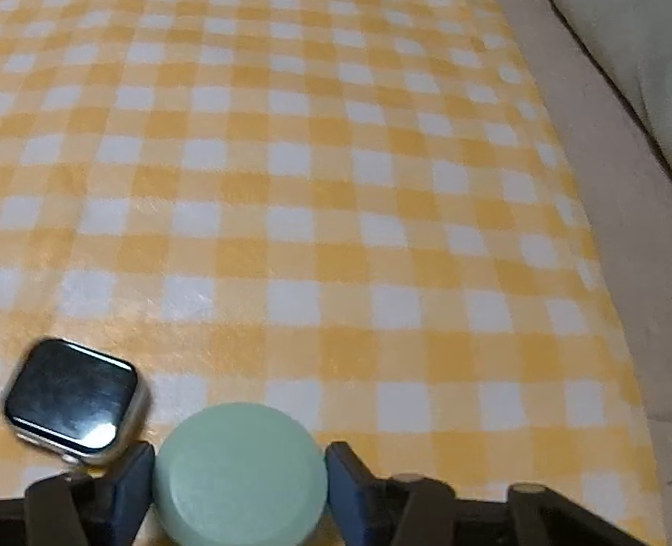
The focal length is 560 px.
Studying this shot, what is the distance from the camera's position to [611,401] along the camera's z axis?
207 mm

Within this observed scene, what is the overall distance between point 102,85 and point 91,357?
6.31 inches

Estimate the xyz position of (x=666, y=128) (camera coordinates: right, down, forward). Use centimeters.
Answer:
(21.6, -9.5, 30.8)

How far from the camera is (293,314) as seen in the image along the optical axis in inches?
7.97

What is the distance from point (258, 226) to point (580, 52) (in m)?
0.324

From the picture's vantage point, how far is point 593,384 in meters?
0.210

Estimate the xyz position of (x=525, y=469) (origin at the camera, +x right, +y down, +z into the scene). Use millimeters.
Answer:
(70, 67, 183)

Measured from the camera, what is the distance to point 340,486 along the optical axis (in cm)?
11.9

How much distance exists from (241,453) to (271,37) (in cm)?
25.6

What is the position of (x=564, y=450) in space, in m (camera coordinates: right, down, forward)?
(0.087, 0.064, 0.190)

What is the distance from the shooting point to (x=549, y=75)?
354 mm

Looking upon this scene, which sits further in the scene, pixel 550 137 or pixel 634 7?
pixel 634 7

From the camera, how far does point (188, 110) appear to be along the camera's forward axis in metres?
0.259

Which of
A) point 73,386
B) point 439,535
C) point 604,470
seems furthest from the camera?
point 604,470

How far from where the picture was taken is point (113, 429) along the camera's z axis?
0.157m

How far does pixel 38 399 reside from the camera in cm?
15.8

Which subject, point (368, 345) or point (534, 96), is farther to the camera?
point (534, 96)

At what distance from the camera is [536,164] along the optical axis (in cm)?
28.6

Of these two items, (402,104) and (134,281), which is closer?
(134,281)

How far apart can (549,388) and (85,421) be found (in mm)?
169

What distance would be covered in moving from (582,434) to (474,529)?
129 mm

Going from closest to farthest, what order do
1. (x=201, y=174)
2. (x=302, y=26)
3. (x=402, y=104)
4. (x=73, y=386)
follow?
1. (x=73, y=386)
2. (x=201, y=174)
3. (x=402, y=104)
4. (x=302, y=26)

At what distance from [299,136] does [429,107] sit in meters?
0.081
